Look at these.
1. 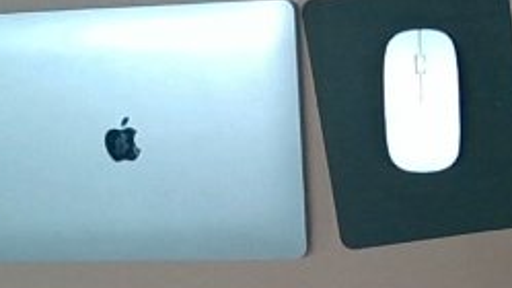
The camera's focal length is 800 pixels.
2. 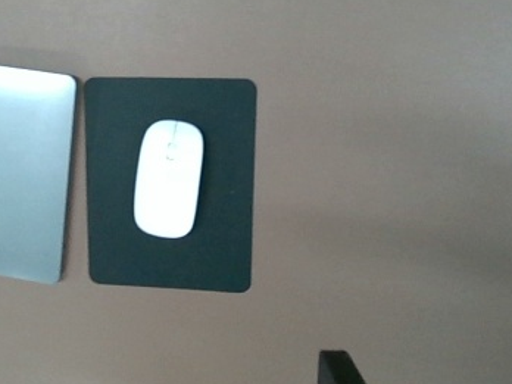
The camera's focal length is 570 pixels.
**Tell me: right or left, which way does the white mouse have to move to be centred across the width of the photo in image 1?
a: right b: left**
b

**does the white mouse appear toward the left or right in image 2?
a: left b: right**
a

